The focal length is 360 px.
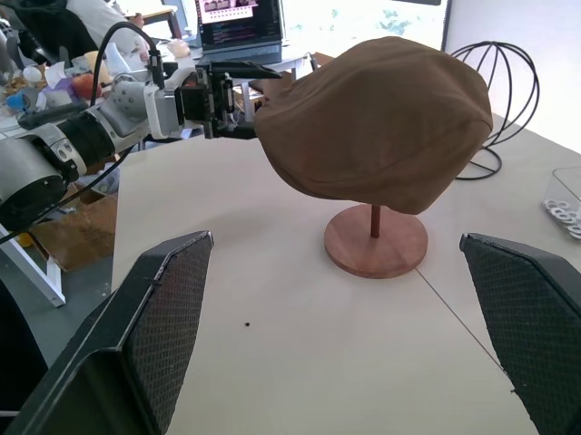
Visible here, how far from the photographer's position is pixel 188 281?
0.084 metres

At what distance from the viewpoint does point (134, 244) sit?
1.841 ft

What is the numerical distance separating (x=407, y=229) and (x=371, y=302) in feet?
0.443

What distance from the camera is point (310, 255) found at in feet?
1.665

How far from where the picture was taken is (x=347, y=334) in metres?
0.404

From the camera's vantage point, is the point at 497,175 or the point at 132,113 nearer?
the point at 132,113

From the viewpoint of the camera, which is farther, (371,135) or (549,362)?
(371,135)

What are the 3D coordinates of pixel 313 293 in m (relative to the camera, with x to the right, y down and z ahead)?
(0.035, 0.096, 0.454)

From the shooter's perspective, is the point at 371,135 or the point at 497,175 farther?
the point at 497,175

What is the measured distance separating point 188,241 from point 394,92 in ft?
0.903

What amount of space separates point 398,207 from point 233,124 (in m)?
0.204

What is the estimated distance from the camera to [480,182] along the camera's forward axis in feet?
1.955

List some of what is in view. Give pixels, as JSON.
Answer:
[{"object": "black wire sphere stand", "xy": [499, 100]}]

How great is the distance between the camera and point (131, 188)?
0.697 metres

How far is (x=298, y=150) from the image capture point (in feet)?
1.139

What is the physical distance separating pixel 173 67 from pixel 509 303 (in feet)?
1.397

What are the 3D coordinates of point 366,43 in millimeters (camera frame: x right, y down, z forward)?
(79, -170, 348)

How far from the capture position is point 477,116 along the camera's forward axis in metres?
0.302
